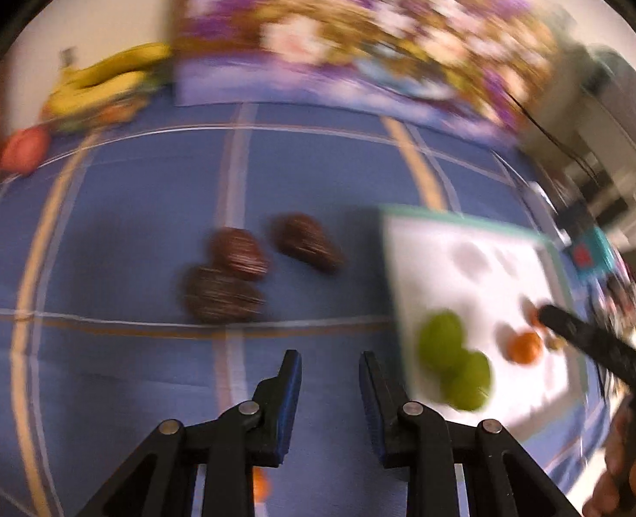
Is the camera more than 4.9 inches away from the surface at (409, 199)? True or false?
True.
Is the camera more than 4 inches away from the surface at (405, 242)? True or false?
True.
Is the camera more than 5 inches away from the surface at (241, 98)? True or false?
True.
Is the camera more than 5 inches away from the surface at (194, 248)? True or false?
True.
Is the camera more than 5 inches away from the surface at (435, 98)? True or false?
True.
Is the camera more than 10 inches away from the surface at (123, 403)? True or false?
False.
